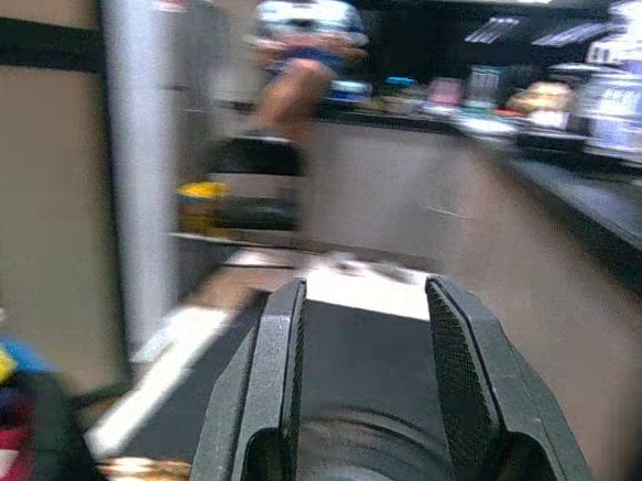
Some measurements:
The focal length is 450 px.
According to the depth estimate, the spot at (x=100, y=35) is 93.9 cm from the camera.
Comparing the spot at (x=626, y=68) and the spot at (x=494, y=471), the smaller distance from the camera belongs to the spot at (x=494, y=471).
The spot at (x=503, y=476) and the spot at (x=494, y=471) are 0.2 cm apart.
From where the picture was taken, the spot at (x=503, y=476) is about 7.7 cm away.
